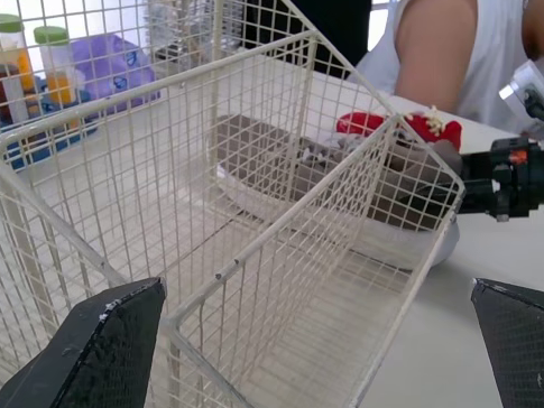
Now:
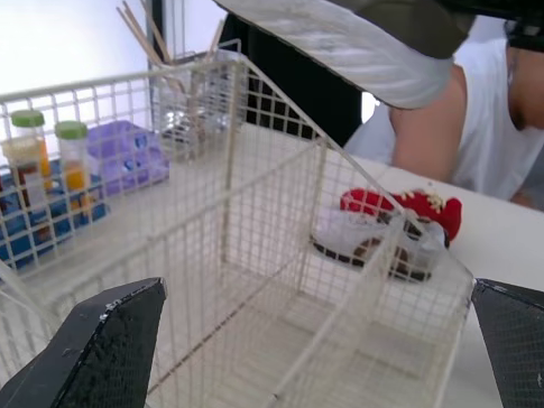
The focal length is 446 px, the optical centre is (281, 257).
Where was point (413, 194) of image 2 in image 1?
[412, 116]
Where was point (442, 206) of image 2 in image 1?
[441, 129]
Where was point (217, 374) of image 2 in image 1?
[199, 280]
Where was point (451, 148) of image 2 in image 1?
[457, 76]
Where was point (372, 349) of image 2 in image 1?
[359, 263]
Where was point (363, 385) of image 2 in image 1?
[347, 295]
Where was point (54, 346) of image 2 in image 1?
on the gripper
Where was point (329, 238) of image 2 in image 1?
hidden
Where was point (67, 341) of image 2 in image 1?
on the gripper
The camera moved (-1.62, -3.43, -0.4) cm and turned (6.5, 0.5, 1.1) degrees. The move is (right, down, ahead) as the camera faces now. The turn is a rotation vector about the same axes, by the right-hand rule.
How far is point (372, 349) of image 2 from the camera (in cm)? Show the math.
Same point in image 1: (359, 263)
Lens distortion: small
Without the rotation = (359, 263) rotated by (-6.5, -0.5, -1.1) degrees = (356, 312)
Shift in y = 312 - 349 = -37 px
Pixels from centre = 312 - 257 = 55 px
Depth = (focal length * move down - pixels from centre * move ahead) / shift = (446 * (-3.43) - 55 * (-0.4)) / (-37) = (-1529.78 - (-22)) / (-37) = -1507.78 / (-37) = 40.8 cm
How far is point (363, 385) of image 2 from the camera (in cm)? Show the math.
Same point in image 1: (347, 295)
Lens distortion: small
Without the rotation = (347, 295) rotated by (-6.5, -0.5, -1.1) degrees = (345, 345)
Shift in y = 345 - 385 = -40 px
Pixels from centre = 345 - 257 = 88 px
Depth = (focal length * move down - pixels from centre * move ahead) / shift = (446 * (-3.43) - 88 * (-0.4)) / (-40) = (-1529.78 - (-35.2)) / (-40) = -1494.58 / (-40) = 37.4 cm
